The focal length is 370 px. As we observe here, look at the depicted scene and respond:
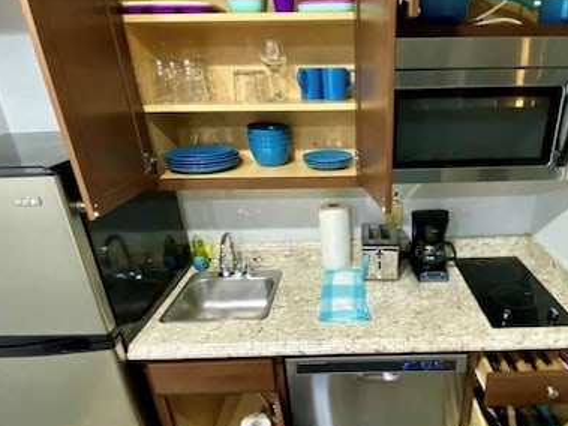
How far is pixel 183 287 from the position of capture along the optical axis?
1.59m

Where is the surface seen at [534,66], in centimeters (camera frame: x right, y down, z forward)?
(70, -41, 95)

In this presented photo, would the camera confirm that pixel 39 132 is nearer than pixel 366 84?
No

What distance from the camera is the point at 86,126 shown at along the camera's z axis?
102 cm

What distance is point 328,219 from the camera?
1.45 metres

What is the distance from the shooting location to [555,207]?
4.22ft

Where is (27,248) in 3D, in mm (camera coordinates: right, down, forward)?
(-608, 94, 1067)

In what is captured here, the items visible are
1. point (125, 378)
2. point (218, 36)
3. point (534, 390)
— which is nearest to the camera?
point (534, 390)

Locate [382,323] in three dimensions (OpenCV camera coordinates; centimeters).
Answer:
(33, 36, 115)

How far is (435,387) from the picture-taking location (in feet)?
3.65

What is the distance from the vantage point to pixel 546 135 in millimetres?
1018

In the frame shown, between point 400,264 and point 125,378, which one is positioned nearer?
point 125,378

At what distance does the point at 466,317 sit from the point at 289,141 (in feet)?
2.85

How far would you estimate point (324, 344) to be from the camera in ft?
3.64

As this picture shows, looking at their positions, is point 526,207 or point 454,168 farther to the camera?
point 526,207

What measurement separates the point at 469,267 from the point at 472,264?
37mm

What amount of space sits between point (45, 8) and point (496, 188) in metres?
1.51

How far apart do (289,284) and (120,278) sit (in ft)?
1.87

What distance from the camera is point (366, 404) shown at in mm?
1175

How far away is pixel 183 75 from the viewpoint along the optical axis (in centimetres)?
139

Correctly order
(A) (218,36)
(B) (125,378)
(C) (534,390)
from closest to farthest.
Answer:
1. (C) (534,390)
2. (B) (125,378)
3. (A) (218,36)

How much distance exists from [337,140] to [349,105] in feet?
0.85

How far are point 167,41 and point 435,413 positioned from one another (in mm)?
1556
